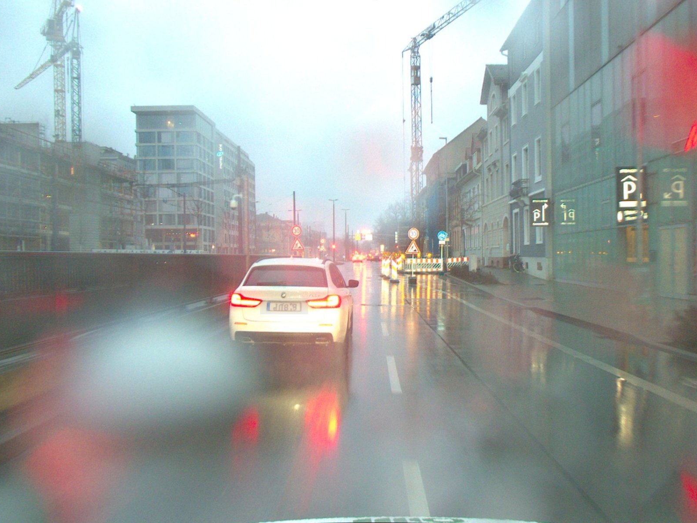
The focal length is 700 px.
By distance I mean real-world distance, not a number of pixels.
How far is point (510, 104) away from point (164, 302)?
4169 centimetres

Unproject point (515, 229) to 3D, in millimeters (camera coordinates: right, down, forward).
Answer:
(11584, -2123, 48563)

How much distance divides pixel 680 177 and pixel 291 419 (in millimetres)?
18248

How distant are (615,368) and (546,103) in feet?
103

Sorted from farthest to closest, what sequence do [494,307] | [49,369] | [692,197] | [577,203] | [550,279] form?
[494,307], [550,279], [577,203], [692,197], [49,369]

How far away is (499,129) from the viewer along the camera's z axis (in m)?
53.3

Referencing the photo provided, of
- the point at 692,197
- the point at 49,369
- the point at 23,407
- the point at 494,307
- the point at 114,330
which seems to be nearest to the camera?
the point at 23,407

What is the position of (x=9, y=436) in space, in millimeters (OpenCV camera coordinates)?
(-2789, 1376, 5904)

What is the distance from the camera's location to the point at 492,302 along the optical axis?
4832cm

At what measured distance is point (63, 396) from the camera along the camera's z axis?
7.04 meters

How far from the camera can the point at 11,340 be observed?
6454 mm

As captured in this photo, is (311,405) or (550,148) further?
(550,148)

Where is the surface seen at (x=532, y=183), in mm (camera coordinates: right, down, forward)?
(11261, -4542, 42748)

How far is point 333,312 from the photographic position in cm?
964

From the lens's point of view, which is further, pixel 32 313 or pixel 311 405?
pixel 311 405

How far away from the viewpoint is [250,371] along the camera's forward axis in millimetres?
9574

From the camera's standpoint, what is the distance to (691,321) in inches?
468

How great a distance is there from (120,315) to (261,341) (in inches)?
74.1

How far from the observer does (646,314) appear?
649 inches

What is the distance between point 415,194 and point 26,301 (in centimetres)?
4289

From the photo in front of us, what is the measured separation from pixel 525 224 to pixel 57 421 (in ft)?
136

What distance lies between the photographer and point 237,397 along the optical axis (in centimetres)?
950

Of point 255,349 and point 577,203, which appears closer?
point 255,349
